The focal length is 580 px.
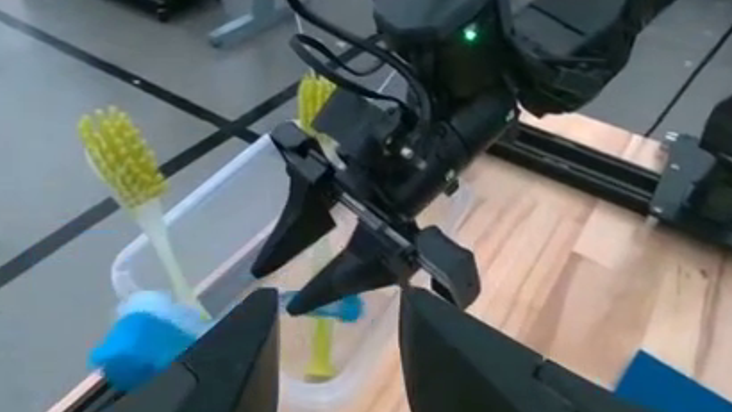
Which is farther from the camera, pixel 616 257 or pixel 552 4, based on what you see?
pixel 616 257

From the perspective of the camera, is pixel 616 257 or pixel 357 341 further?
pixel 616 257

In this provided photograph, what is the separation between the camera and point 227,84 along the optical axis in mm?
2566

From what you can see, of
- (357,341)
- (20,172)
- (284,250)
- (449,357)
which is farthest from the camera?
(20,172)

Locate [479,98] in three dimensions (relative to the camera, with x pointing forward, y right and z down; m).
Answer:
(0.382, 0.070, -0.068)

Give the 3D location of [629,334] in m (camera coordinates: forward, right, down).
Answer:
(0.595, 0.253, 0.126)

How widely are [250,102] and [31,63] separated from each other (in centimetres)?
107.1

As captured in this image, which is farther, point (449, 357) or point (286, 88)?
point (286, 88)

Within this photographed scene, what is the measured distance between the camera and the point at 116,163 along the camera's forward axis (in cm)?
34.3

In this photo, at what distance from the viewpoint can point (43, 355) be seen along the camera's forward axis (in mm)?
1408

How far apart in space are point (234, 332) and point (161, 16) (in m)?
3.231

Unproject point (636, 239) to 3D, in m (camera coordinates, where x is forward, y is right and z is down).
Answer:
(0.708, 0.307, 0.040)

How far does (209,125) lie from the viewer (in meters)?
2.305

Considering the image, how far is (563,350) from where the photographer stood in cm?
56.8

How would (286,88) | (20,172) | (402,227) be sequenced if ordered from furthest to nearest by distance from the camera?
(286,88) > (20,172) > (402,227)

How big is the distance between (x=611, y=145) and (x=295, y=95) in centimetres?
187.0

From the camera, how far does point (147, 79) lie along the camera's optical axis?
2514 mm

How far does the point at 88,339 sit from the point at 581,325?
1315mm

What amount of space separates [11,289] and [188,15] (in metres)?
1.959

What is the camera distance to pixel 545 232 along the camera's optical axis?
0.696 metres

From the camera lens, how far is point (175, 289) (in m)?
0.424

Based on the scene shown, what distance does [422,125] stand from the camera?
35.4 centimetres

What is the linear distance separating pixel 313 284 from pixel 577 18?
9.57 inches
